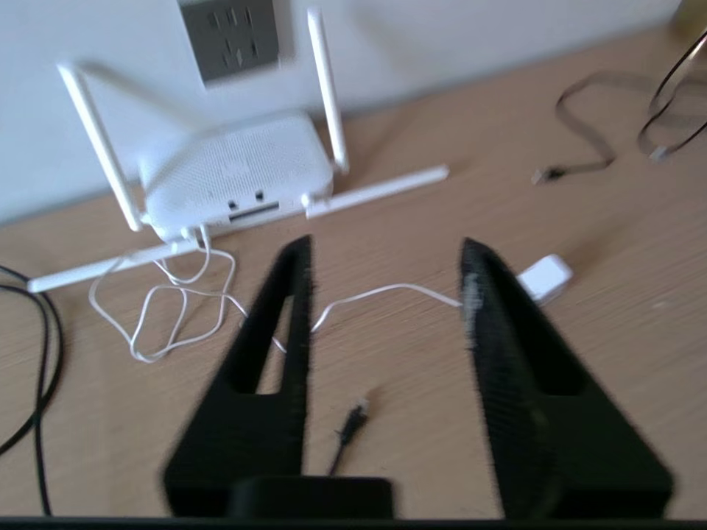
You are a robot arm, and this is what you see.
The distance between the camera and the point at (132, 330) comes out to 48.3 centimeters.
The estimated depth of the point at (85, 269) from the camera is 50.8 centimeters.
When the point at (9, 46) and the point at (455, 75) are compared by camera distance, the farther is the point at (455, 75).
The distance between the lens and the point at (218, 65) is 50.6 centimeters.
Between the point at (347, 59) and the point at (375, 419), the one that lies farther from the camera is the point at (347, 59).
